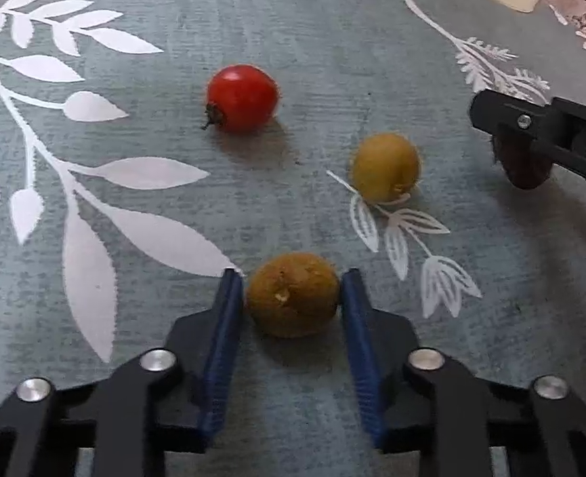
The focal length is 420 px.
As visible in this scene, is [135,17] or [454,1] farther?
[454,1]

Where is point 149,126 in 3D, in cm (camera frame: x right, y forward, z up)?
(-5.9, 16.0, 4.5)

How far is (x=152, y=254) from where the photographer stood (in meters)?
0.13

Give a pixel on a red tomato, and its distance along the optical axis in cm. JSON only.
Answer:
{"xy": [242, 98], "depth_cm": 15.3}

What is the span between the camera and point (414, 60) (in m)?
0.23

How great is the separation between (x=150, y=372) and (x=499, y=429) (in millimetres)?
69

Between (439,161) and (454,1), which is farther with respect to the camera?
(454,1)

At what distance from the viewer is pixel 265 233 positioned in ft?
0.48

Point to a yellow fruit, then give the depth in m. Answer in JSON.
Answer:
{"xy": [386, 168], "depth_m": 0.151}

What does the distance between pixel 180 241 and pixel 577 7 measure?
2.944 ft

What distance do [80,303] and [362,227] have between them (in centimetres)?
10.3

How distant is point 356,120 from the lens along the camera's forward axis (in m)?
0.19

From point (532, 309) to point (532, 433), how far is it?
107mm

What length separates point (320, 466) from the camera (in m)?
0.11

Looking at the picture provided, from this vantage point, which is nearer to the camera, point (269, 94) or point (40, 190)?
point (40, 190)

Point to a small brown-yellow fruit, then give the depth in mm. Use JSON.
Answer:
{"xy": [293, 307], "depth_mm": 116}

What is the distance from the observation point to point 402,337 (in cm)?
9.4

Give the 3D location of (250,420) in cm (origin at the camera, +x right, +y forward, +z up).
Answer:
(-1.2, 11.3, -5.3)

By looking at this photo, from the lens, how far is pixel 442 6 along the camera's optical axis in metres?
0.28

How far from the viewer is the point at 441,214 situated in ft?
0.55
